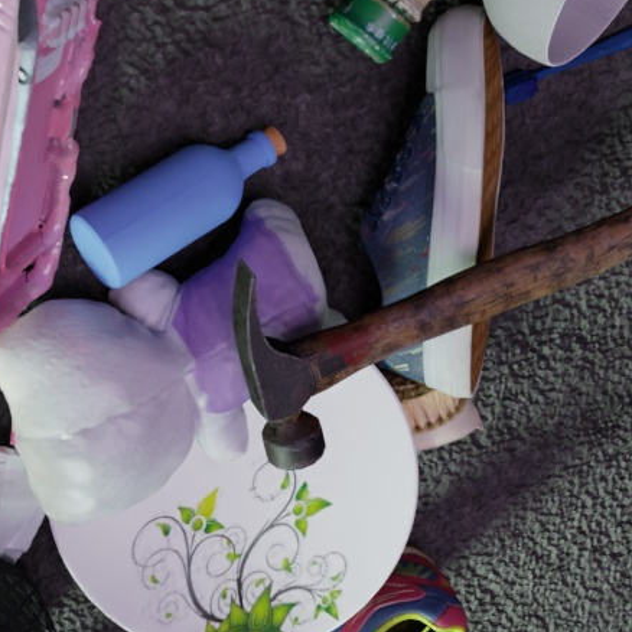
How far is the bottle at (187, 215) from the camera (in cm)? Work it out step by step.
Edges: (82, 260), (281, 140)
True size ≈ 13.0 cm
Size in pixels = √((281 - 82)² + (260 - 140)²) = 232 px
Focal length ≈ 1320 px
Depth = focal length × true size / size in pixels = 1320 × 13.0 / 232 = 74.0 cm
